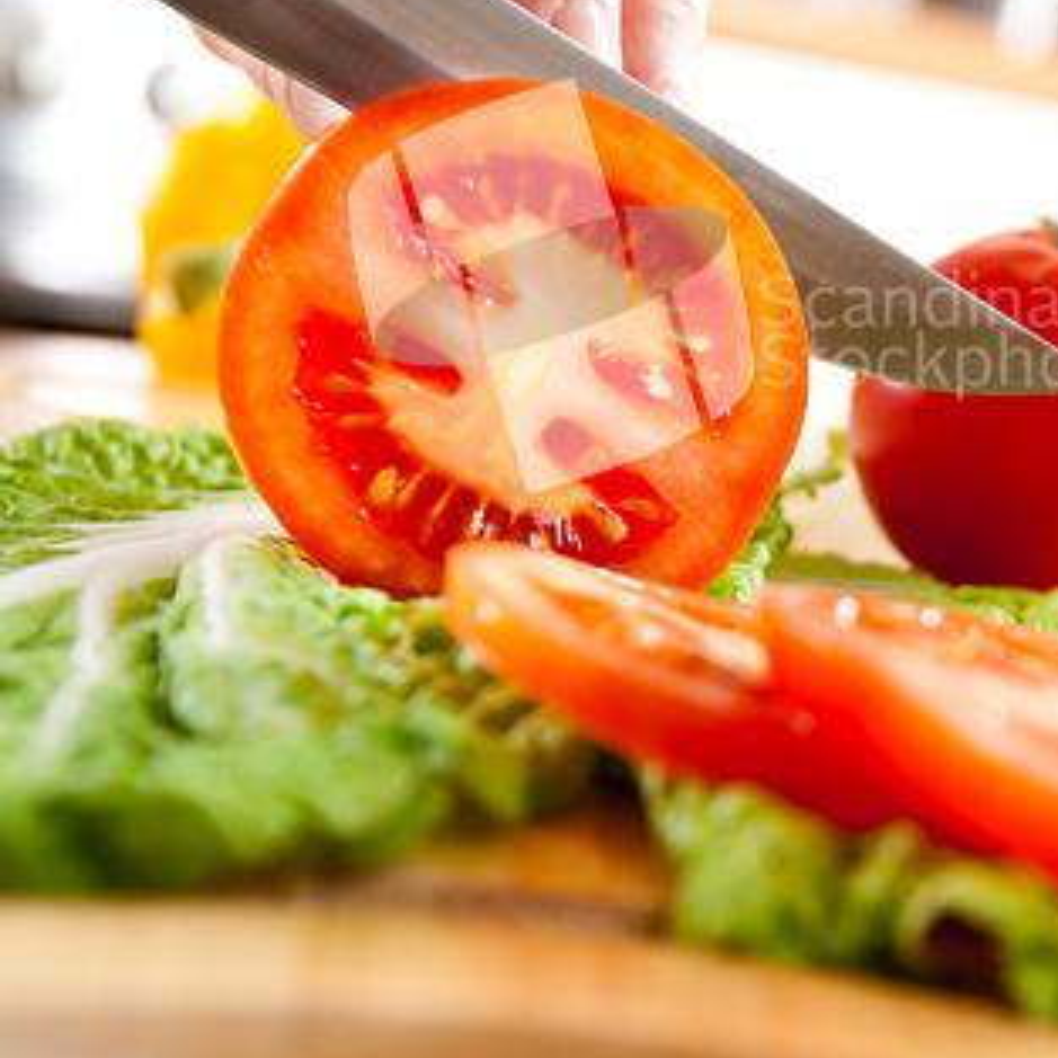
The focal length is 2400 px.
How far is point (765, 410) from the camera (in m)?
0.301
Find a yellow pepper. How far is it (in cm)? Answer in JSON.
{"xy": [207, 231], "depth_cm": 51.5}
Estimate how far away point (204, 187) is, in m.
0.517
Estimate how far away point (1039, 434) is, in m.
0.349
